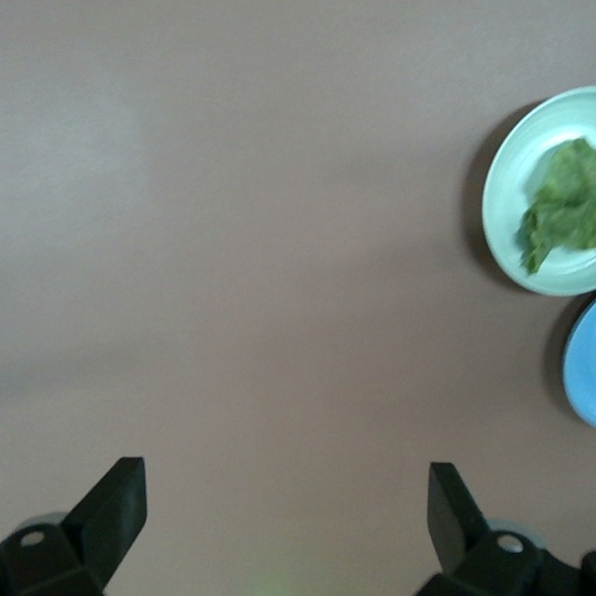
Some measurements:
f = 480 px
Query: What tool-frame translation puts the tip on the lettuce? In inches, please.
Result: right by 10.2, then up by 5.1, then forward by 12.5
